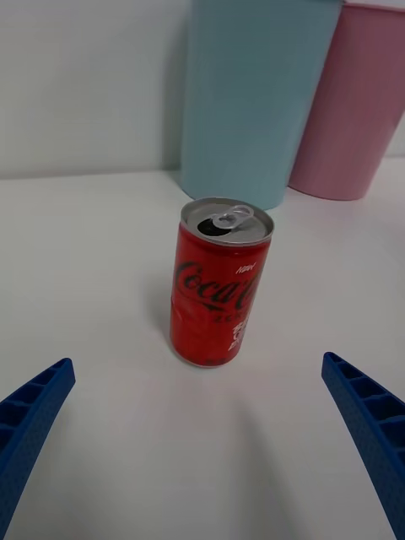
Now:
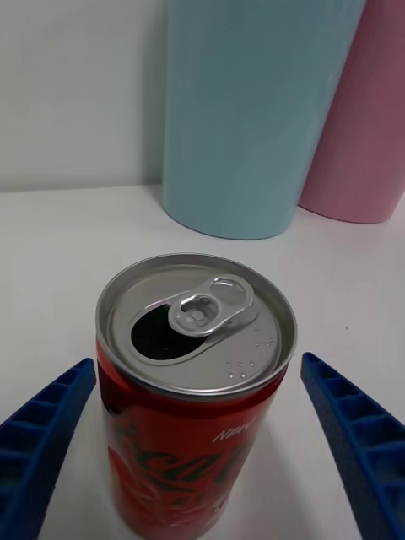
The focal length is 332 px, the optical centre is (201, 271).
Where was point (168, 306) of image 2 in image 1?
[211, 219]
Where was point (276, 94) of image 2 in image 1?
[269, 100]
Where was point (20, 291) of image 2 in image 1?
[88, 243]
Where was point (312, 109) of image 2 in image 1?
[296, 110]
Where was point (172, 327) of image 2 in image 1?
[215, 225]
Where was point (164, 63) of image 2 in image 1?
[182, 73]
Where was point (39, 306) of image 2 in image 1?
[103, 252]
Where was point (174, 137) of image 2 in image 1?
[192, 131]
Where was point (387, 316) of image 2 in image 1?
[350, 262]
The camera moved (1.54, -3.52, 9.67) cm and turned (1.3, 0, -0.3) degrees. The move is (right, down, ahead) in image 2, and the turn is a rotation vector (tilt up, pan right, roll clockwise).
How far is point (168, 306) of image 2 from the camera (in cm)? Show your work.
In image 1: (211, 219)
Lens distortion: small
Corrected for the turn = (211, 219) rotated by (-1.3, 0, 0.3) degrees = (211, 227)
Parallax in y = 227 - 306 = -79 px
Pixels from centre = 227 - 271 = -44 px
Depth = (focal length × move down - pixels from centre × move ahead) / parallax = (332 × (-3.52) - (-44) × 9.67) / (-79) = (-1168.64 - (-425.48)) / (-79) = -743.16 / (-79) = 9.4 cm
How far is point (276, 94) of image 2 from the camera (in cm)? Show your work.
In image 1: (269, 100)
Lens distortion: small
Corrected for the turn = (269, 100) rotated by (-1.3, 0, 0.3) degrees = (269, 110)
Parallax in y = 110 - 94 = 16 px
Pixels from centre = 110 - 271 = -161 px
Depth = (focal length × move down - pixels from centre × move ahead) / parallax = (332 × (-3.52) - (-161) × 9.67) / 16 = (-1168.64 - (-1556.87)) / 16 = 388.23 / 16 = 24.3 cm
